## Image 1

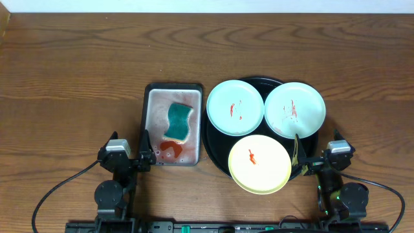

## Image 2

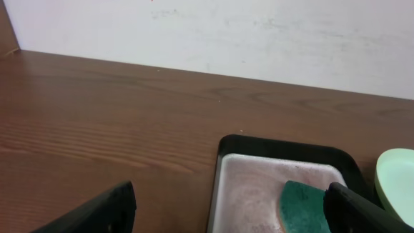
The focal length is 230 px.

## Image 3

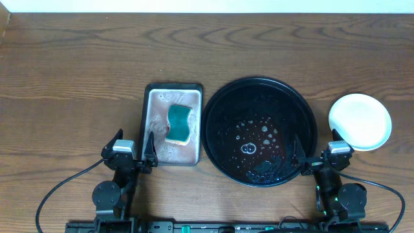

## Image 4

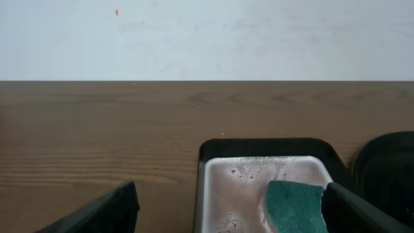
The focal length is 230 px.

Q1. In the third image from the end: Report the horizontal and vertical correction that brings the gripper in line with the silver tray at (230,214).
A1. Shift 0.0 cm to the right and 14.1 cm down.

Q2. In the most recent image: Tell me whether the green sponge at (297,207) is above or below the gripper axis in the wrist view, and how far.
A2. The green sponge at (297,207) is 12.8 cm down.

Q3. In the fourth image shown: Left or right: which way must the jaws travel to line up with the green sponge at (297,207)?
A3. The green sponge at (297,207)? right.

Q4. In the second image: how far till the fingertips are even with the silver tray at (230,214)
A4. Estimated 10.8 cm.

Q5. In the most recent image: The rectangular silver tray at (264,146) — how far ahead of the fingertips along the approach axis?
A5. Approx. 21.3 cm.

